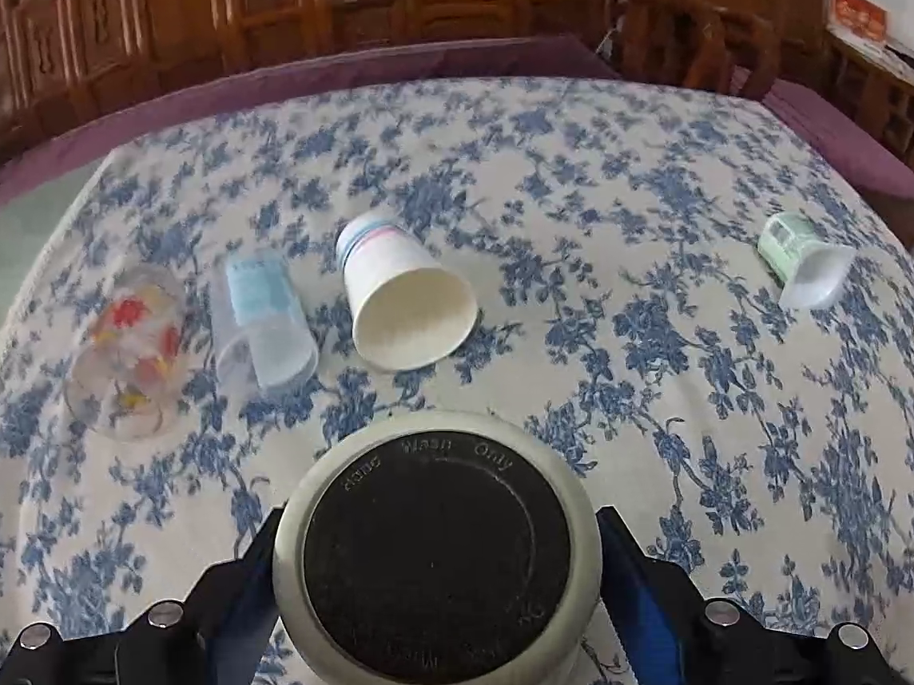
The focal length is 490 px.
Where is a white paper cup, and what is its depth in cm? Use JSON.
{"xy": [403, 302], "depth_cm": 25.6}
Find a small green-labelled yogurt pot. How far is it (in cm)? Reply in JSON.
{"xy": [805, 258], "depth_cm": 27.8}
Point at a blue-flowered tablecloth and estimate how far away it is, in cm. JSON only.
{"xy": [727, 405], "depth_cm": 26.6}
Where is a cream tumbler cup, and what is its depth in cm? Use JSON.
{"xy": [439, 569], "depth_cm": 8.9}
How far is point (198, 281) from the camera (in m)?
0.344
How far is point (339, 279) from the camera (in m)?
0.334
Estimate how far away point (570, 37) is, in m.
0.969
